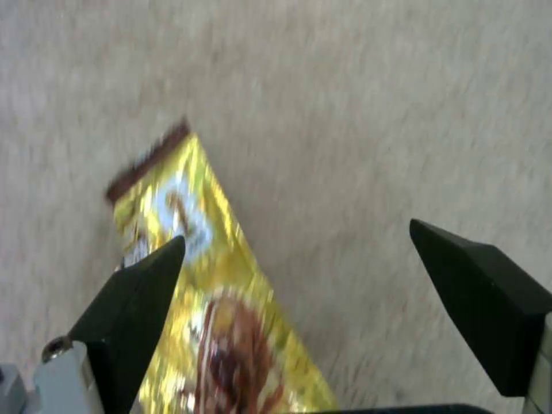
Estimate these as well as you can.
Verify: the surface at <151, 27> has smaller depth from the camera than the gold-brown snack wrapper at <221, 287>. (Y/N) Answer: N
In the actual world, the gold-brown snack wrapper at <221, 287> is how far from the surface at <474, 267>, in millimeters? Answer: 98 millimeters
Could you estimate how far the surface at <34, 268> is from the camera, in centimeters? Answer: 13.9 centimeters
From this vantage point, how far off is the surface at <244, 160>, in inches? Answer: 6.7 inches
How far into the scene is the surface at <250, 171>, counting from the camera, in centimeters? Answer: 16.8 centimeters
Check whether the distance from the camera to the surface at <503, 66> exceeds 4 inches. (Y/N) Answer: Y
